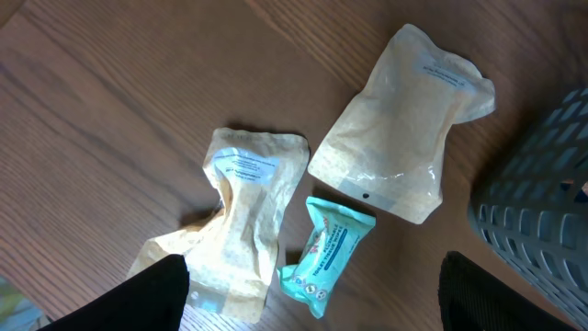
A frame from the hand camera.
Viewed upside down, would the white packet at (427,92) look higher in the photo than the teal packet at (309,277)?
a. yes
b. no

b.

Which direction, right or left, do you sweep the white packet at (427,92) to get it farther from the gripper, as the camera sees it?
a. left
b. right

b.

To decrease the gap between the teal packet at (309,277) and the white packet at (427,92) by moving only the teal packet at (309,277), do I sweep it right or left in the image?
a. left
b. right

b.

